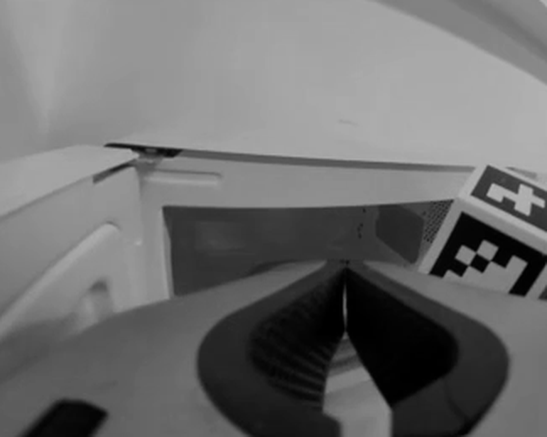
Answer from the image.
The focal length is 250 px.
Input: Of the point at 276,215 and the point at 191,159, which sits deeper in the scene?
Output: the point at 276,215
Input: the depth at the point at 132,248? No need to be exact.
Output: 14 cm
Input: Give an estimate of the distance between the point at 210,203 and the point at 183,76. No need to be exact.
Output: 36 cm
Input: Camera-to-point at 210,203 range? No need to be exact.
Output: 15 cm
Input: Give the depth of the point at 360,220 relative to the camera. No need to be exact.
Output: 46 cm
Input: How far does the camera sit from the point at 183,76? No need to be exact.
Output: 41 cm
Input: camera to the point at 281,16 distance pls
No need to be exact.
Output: 38 cm
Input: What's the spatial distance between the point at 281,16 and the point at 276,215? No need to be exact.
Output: 37 cm
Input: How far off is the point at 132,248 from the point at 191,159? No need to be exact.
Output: 6 cm
